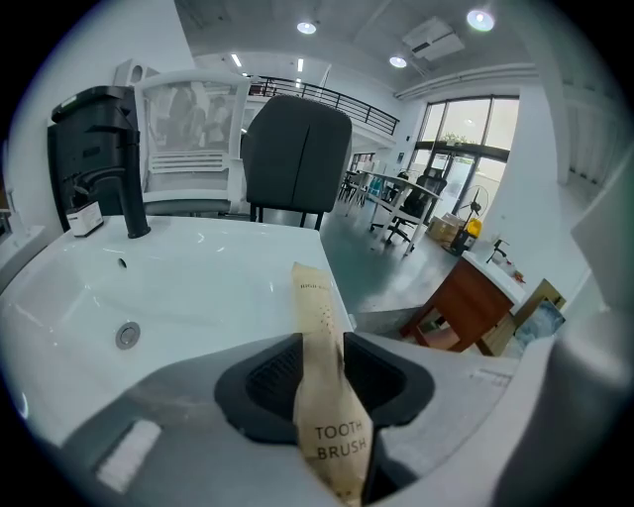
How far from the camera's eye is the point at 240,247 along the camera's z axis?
20.7 cm

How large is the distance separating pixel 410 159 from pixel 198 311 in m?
5.599

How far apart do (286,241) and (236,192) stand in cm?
46.5

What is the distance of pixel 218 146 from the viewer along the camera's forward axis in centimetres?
43.4

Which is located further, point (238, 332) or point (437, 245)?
point (437, 245)

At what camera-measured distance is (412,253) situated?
1.673 meters

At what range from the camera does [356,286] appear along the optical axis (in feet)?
3.065

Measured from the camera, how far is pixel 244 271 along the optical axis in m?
0.173

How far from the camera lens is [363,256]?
50.68 inches

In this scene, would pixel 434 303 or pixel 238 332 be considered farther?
pixel 434 303

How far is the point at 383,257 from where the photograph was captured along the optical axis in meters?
1.367

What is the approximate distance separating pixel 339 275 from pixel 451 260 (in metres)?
2.115

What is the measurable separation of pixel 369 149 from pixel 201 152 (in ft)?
19.684

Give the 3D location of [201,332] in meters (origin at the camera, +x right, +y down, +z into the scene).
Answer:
(-0.101, 0.066, 0.101)

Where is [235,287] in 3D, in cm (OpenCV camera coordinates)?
(-9.2, 3.5, 15.2)

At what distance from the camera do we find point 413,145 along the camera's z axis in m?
3.474

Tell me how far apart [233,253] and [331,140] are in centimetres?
49.7

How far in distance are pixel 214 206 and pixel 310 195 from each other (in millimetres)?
389

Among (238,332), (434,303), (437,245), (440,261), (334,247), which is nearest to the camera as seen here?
(238,332)

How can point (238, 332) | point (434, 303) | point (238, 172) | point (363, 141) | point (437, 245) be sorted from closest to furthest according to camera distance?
point (238, 332) → point (238, 172) → point (434, 303) → point (437, 245) → point (363, 141)

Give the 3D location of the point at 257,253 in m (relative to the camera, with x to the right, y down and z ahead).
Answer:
(-0.087, -0.003, 0.204)

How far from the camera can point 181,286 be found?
12.5 cm

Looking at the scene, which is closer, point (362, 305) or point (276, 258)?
point (276, 258)
